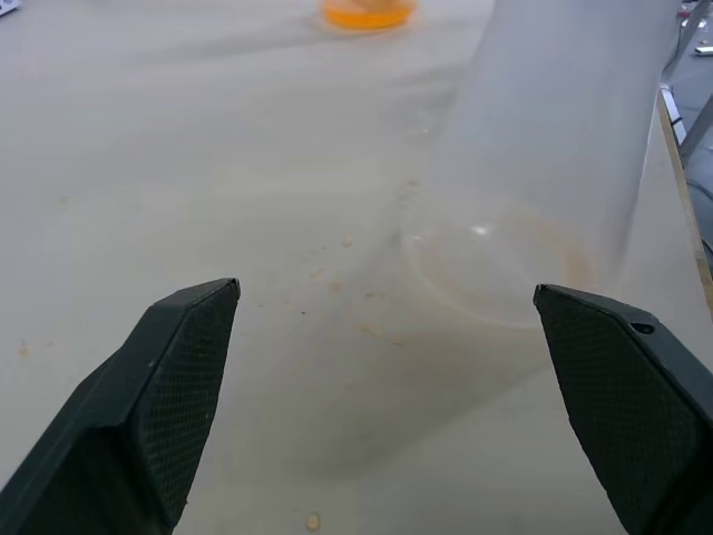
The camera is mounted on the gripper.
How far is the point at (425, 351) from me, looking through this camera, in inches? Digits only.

6

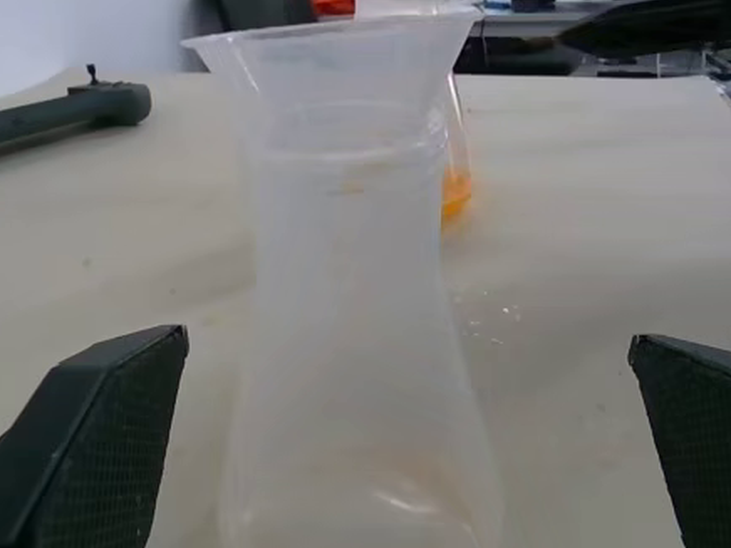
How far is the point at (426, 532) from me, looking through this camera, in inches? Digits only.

8

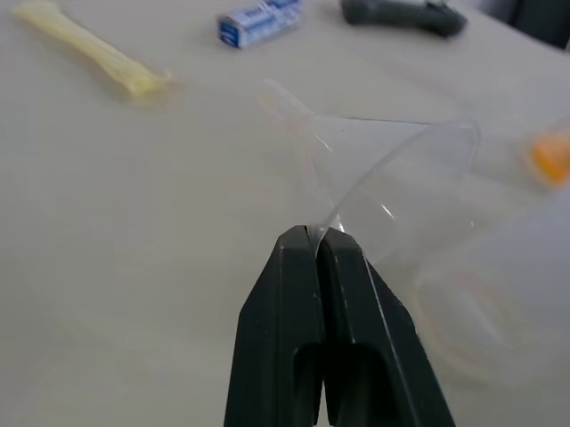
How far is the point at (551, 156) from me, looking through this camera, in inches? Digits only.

15

